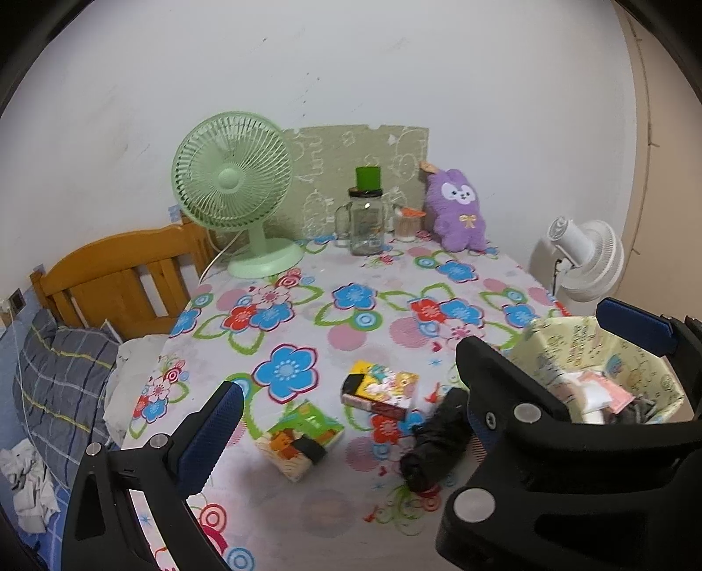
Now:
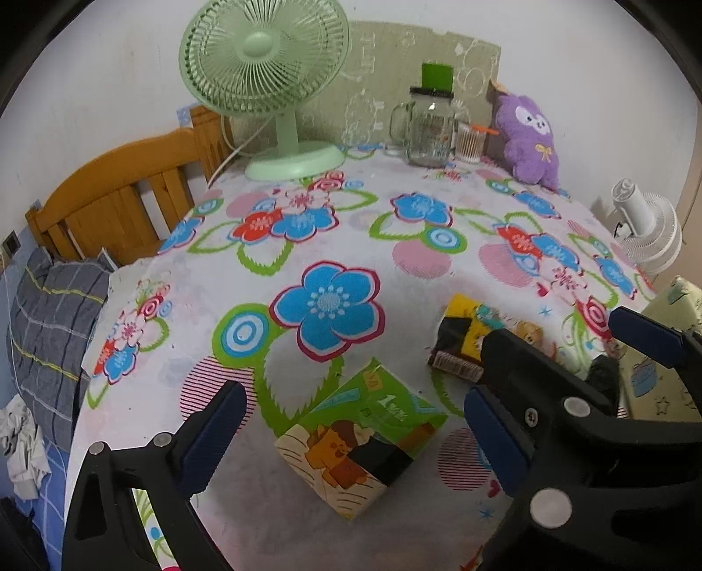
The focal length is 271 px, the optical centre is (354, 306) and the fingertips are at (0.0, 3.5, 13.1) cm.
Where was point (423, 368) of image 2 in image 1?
[339, 404]
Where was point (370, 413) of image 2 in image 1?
[301, 424]
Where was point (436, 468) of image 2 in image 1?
[345, 457]
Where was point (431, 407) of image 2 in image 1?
[335, 422]
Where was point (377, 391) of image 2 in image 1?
[306, 414]
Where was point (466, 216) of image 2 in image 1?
[387, 298]
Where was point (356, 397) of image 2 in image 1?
[294, 417]
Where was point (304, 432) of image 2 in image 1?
[269, 434]
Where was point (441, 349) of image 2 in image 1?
[345, 392]
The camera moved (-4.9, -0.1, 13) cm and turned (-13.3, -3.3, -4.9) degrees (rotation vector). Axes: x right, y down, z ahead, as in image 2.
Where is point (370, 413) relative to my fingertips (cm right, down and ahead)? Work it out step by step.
In image 1: (301, 424)
Lens distortion: too large to triangulate
Depth by eye ≈ 11.9 cm
Right of the camera ≈ 0.7 cm
Down from the camera ≈ 5.0 cm
Offset = (right, down, depth) - fingertips = (0.7, 5.0, 11.9) - (0.0, 3.5, 13.1) = (0.7, 1.5, -1.2) cm
Is that point where the fingertips would close? maybe
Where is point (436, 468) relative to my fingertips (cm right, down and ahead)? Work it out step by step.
In image 1: (345, 457)
Lens distortion: large, but it mostly cancels out here
Without the rotation = (345, 457) rotated by (13.3, 3.3, 4.9) degrees = (352, 382)
Parallax in y = 382 - 468 = -86 px
Pixels from centre = 382 - 306 = 76 px
Depth = (focal length · move down - pixels from centre · move ahead) / parallax = (271 · (-0.1) - 76 · 13) / (-86) = (-27.1 - 988) / (-86) = -1015.1 / (-86) = 11.8 cm
Right of the camera ≈ 4.3 cm
Down from the camera ≈ 8.4 cm
Offset = (right, down, depth) - fingertips = (4.3, 8.4, 11.8) - (0.0, 3.5, 13.1) = (4.3, 4.9, -1.3) cm
Is that point where the fingertips would close? no
